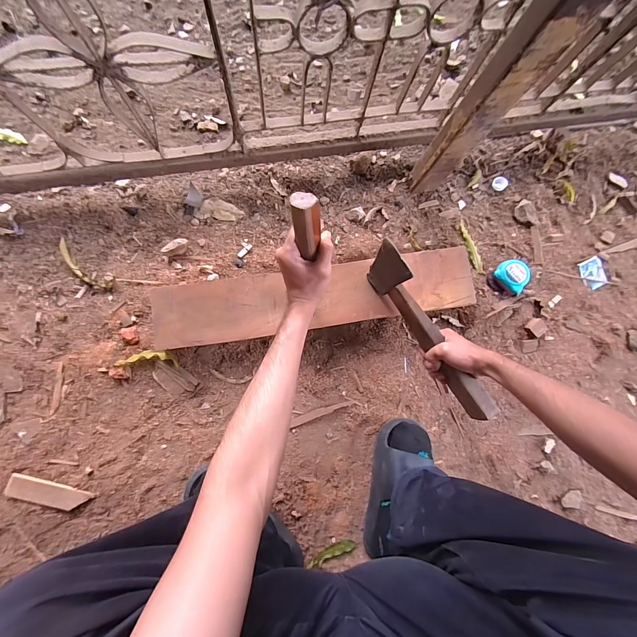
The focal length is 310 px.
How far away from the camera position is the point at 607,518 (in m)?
0.641

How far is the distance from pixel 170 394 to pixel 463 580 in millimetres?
528

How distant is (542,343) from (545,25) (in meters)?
0.560

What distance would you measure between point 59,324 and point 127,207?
0.268 meters

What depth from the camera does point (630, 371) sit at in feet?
2.271

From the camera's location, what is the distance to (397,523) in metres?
0.475

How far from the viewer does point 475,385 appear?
0.522m

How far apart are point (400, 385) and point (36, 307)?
72.1 cm

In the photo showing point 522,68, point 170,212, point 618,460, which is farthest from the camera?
point 170,212

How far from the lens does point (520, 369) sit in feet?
1.424

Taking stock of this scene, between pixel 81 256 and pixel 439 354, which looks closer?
pixel 439 354

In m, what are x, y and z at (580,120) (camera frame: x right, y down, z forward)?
(0.586, -0.441, 0.697)

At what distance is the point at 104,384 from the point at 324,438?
43.0 centimetres

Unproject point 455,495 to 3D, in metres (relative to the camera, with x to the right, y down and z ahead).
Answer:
(0.187, 0.242, 0.426)

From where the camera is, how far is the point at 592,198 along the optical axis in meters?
0.736

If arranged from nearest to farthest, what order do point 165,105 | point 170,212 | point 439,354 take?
point 439,354, point 170,212, point 165,105

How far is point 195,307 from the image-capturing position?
0.565 metres

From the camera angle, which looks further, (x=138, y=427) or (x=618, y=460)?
(x=138, y=427)

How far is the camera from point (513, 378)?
0.429 metres

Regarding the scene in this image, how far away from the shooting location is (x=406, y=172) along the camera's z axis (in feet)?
2.261

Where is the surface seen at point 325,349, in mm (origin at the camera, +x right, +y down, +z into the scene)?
(14, 63, 635)

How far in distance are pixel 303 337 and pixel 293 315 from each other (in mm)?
33
